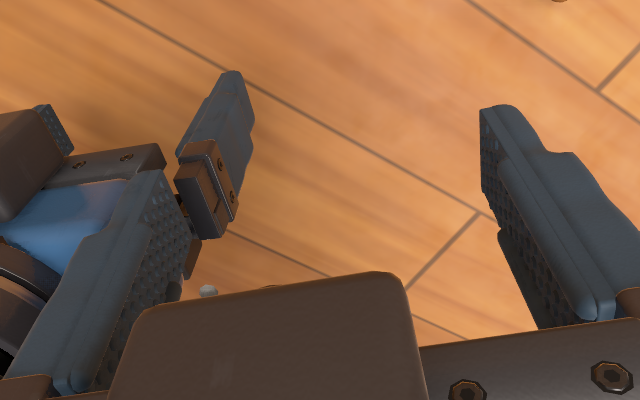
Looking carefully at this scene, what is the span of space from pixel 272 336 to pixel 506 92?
12.03 inches

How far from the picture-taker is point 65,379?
95 mm

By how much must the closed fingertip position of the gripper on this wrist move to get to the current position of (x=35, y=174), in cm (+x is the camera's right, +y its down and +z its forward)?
(-9.1, -0.1, 0.2)

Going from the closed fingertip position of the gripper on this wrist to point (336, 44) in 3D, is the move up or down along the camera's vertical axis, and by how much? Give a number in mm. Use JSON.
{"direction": "up", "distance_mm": 85}

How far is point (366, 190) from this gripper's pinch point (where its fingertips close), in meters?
0.20

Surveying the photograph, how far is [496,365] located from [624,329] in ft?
0.06

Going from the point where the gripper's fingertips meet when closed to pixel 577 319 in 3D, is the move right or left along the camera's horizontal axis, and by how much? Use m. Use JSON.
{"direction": "right", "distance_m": 0.047}

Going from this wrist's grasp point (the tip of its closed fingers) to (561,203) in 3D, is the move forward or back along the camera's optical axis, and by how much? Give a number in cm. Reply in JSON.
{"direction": "back", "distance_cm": 5.3}

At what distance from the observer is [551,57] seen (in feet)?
1.01

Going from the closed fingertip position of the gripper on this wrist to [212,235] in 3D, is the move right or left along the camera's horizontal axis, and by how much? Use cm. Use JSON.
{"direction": "left", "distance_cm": 4.1}

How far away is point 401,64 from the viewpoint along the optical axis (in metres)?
0.31

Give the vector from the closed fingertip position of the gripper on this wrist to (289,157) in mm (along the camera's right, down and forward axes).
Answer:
(-22, -22, 187)

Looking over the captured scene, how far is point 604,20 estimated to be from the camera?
29.5 cm

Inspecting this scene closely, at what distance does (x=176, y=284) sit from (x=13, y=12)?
238 mm

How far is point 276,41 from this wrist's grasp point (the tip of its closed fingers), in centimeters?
16.9

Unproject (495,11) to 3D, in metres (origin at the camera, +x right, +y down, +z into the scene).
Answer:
(0.101, -0.108, 0.292)

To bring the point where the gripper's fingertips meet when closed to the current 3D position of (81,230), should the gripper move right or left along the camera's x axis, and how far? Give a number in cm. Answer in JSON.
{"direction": "left", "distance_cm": 6.7}

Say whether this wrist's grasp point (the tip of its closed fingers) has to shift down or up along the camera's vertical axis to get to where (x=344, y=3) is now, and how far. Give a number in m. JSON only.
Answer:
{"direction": "up", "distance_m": 0.105}

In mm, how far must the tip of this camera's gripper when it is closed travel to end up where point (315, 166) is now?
192

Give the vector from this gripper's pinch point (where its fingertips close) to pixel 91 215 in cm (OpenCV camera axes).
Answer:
(-6.6, 1.1, -1.5)
